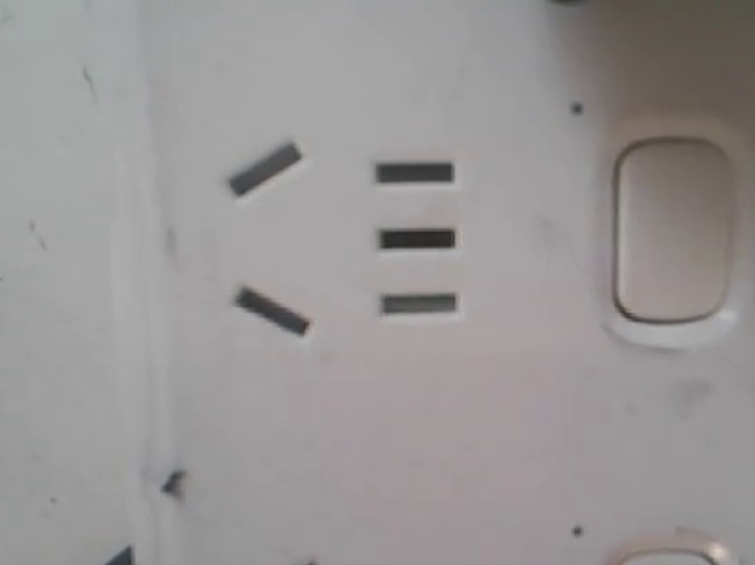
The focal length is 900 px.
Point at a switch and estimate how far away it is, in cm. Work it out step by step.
Position in the image: (676, 183)
Opposite edges: (674, 140), (674, 322)
Size in the image = 322 − 140 = 182 px
Physical size ≈ 1.6 cm
Distance from the camera = focal length × physical size ÷ size in the image = 900 × 1.6 ÷ 182 = 7.9 cm
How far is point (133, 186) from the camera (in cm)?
7.7
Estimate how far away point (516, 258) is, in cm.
8.0
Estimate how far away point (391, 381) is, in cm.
8.1
